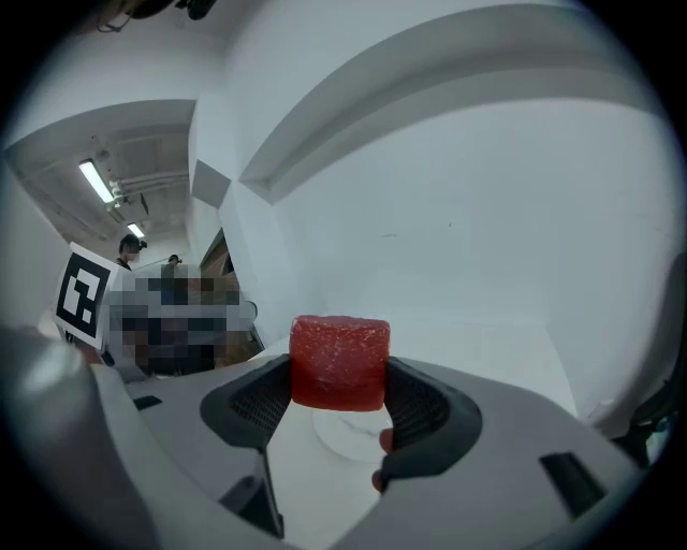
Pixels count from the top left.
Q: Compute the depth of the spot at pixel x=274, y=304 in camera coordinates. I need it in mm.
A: Around 787 mm.
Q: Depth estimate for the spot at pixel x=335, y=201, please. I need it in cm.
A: Around 54 cm.
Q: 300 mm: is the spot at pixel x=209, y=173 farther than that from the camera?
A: Yes.
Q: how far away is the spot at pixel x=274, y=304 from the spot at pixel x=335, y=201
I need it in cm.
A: Around 58 cm.
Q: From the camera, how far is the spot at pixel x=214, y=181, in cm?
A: Around 63 cm.
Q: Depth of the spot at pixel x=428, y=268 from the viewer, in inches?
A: Around 17 in.
